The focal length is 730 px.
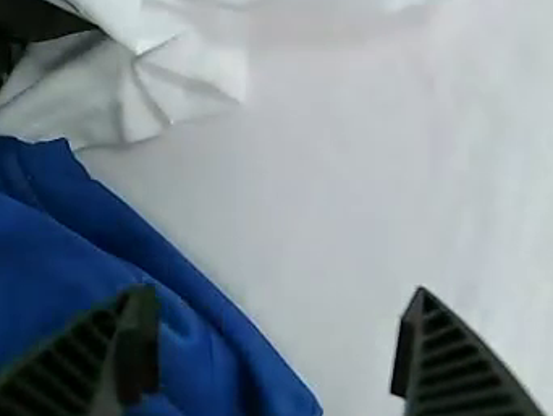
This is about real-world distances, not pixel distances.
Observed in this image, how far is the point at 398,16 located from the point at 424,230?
6.3cm

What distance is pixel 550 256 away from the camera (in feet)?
0.691

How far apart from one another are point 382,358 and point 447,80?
0.270 ft

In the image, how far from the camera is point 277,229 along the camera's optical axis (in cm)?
22.5

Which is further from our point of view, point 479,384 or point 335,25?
point 335,25

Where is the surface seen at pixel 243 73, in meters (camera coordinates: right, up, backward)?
(-0.010, 0.041, -0.225)

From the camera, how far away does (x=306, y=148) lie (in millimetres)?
223

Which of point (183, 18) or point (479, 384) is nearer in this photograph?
point (479, 384)

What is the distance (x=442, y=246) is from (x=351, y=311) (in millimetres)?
32

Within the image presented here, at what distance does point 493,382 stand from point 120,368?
5.6cm

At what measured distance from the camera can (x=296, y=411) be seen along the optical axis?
20.3 centimetres

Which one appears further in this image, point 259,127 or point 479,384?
point 259,127

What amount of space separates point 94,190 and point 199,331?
0.054m

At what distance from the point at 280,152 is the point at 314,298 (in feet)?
0.148

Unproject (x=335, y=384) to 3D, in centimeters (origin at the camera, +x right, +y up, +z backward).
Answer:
(1.7, -5.2, -22.1)

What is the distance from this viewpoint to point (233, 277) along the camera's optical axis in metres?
0.227

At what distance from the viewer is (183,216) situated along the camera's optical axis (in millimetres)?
230

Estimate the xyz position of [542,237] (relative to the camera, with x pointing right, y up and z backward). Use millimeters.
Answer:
(72, -8, -211)

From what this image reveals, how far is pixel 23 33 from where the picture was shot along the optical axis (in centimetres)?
20.7

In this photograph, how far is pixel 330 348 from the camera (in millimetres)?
221

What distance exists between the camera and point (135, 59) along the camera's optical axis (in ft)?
0.707
